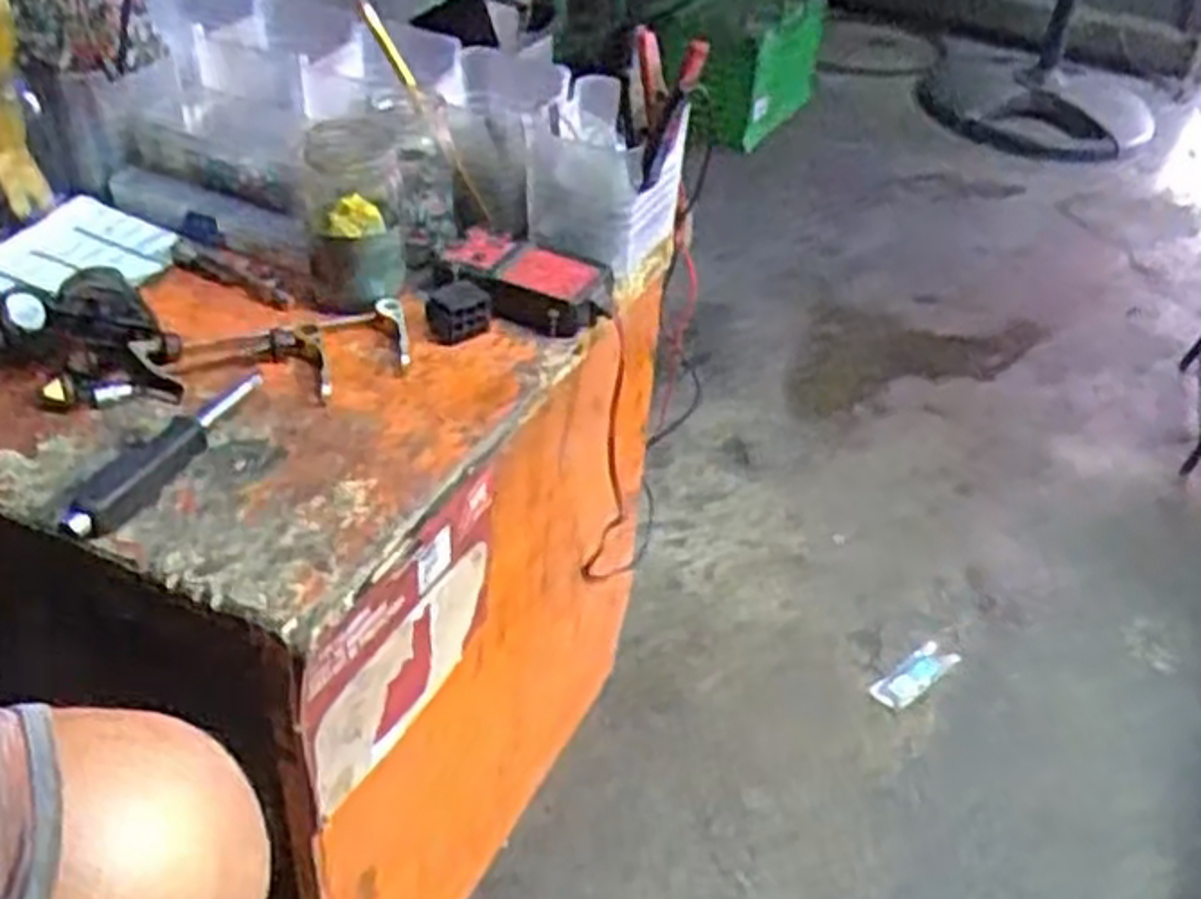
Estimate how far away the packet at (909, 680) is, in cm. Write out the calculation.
Edge pixels: (887, 708), (955, 653)
Physical size ≈ 8.6 cm
Size in pixels = √((955 − 887)² + (708 − 653)²) = 87 px
Focal length ≈ 1230 px
Depth = focal length × physical size / size in pixels = 1230 × 8.6 / 87 = 121.6 cm
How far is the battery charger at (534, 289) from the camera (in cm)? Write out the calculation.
Edge pixels: (438, 259), (609, 311)
Physical size ≈ 11.6 cm
Size in pixels = √((609 − 438)² + (311 − 259)²) = 179 px
Depth = focal length × physical size / size in pixels = 1230 × 11.6 / 179 = 79.7 cm
